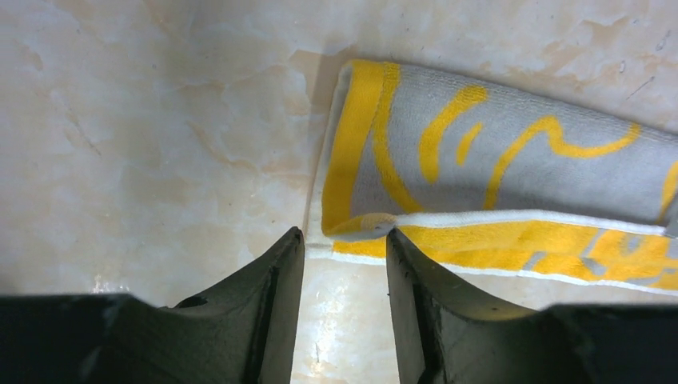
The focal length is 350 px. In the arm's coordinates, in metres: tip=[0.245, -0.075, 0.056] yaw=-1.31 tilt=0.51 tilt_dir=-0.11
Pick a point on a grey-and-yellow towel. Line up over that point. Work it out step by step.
Grey-and-yellow towel: at (524, 183)
Going straight down, the gripper lands at: (329, 198)
Error right in the image ≈ 0.121 m
Error up in the image ≈ -0.001 m
Image right, in the arm's axes = (cos(yaw), sin(yaw)) = (cos(-1.31), sin(-1.31)) = (0.258, -0.966)
Image up, in the arm's axes = (-sin(yaw), cos(yaw)) = (0.966, 0.258)
Move = error right · image right + error up · image up = 0.121 · (0.258, -0.966) + (-0.001) · (0.966, 0.258) = (0.030, -0.117) m
Goal = tip + move = (0.245, -0.075) + (0.030, -0.117) = (0.275, -0.192) m
Distance to move = √(0.030² + (-0.117)²) = 0.121 m
Lined up before the move (within 0.02 m)? 0.121 ≥ 0.02, so no
